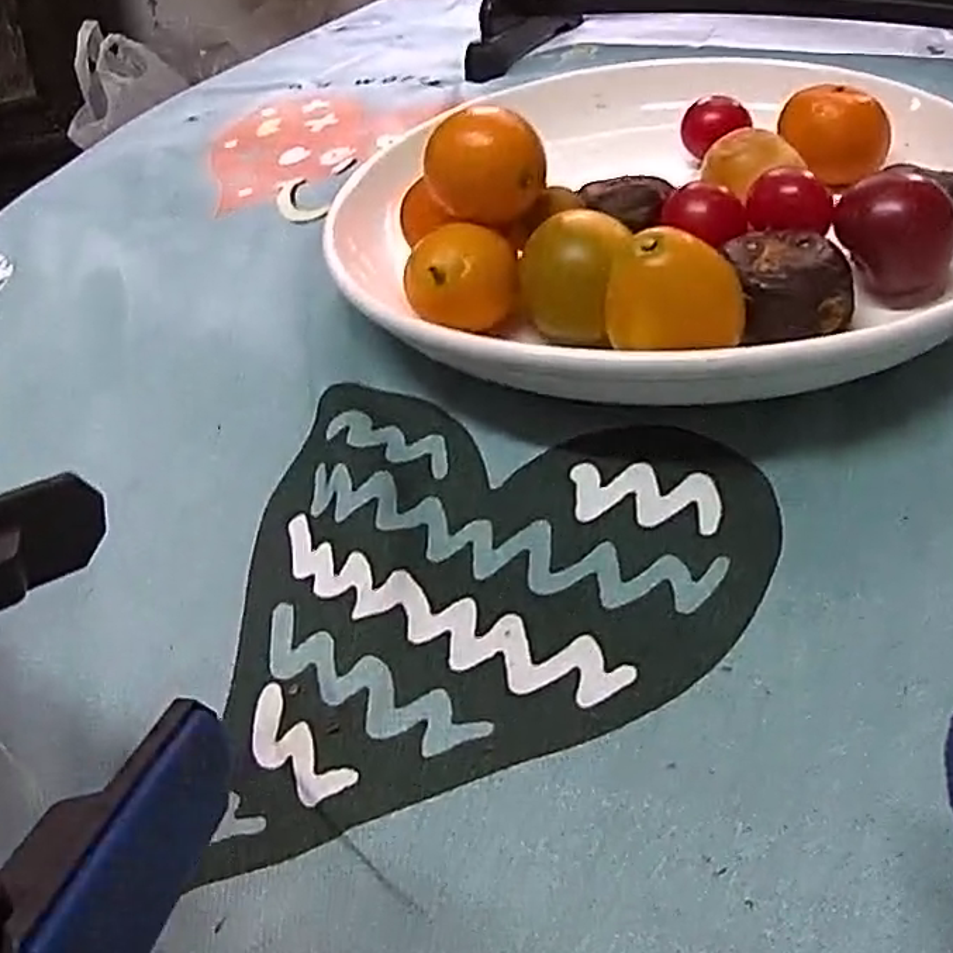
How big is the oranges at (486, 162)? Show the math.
Actual size ≈ 3.5 cm
Opposite edges: (445, 204), (527, 122)
Apparent size = √((527 - 445)² + (204 - 122)²) = 116 px
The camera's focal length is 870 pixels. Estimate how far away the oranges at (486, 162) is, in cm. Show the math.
Distance = focal length × actual size / apparent size = 870 × 3.5 / 116 = 26.2 cm
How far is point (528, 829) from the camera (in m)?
0.16
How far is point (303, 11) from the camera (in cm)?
127.2
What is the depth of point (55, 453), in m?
0.26
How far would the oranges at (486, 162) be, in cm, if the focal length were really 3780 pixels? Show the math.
Distance = focal length × actual size / apparent size = 3780 × 3.5 / 116 = 114.1 cm
